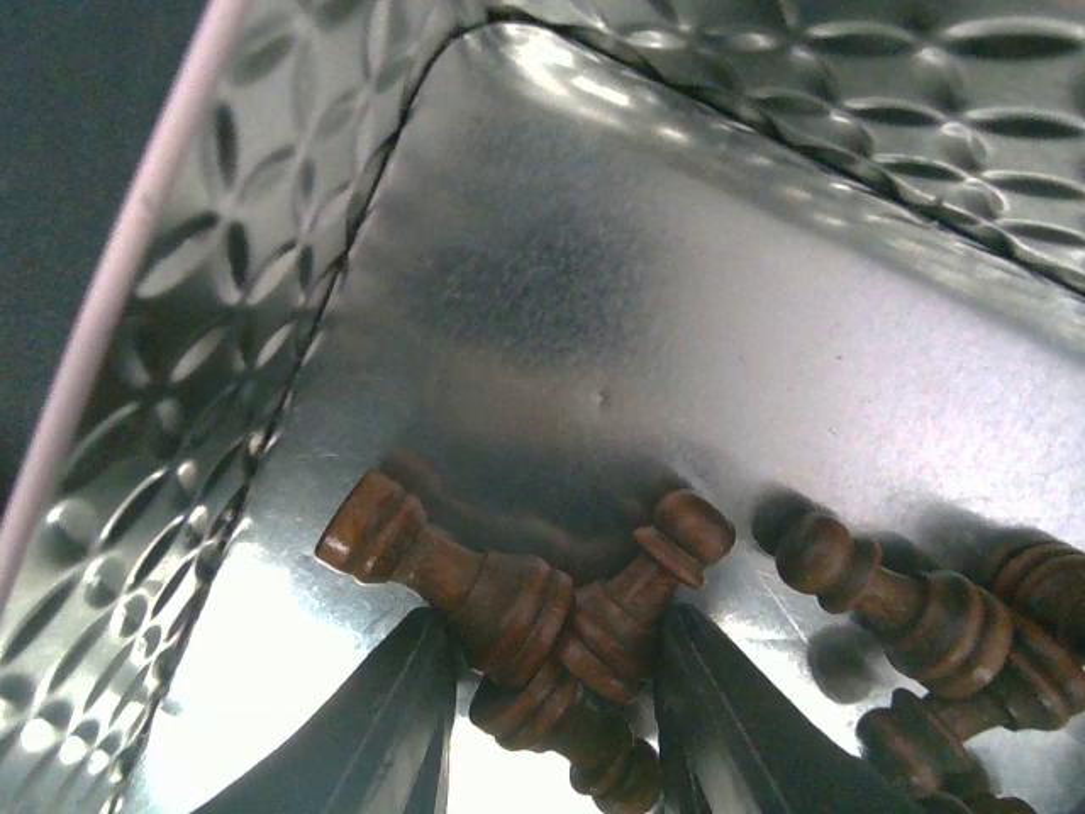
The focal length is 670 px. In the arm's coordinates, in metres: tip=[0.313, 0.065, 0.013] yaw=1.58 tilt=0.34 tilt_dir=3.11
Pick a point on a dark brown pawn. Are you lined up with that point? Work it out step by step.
Dark brown pawn: pixel (506, 602)
Where the gripper would land: (554, 639)
Offset right in the image ≈ -0.006 m
Offset up in the image ≈ 0.010 m
Image right, in the arm's axes = (cos(yaw), sin(yaw)) = (cos(1.58), sin(1.58)) = (-0.009, 1.000)
Image up, in the arm's axes = (-sin(yaw), cos(yaw)) = (-1.000, -0.009)
Move = offset right * image right + offset up * image up = -0.006 * (-0.009, 1.000) + 0.010 * (-1.000, -0.009) = (-0.010, -0.006) m
Goal = tip + move = (0.313, 0.065) + (-0.010, -0.006) = (0.303, 0.059) m
Length of the move = sqrt((-0.010)^2 + (-0.006)^2) = 0.012 m
Lined up (within 0.02 m)? 0.012 < 0.02, so yes
